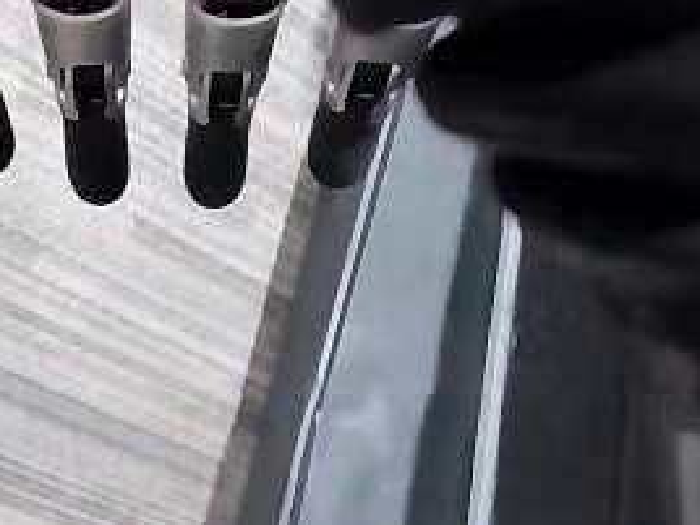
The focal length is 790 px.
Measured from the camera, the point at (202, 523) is 607 millimeters away.
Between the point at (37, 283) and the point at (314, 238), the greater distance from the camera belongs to the point at (314, 238).
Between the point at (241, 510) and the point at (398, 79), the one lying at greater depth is the point at (241, 510).
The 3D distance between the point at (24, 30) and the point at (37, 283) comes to 216 millimeters.
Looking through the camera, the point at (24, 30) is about 645 millimeters away.
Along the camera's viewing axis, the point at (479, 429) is 635 millimeters out.
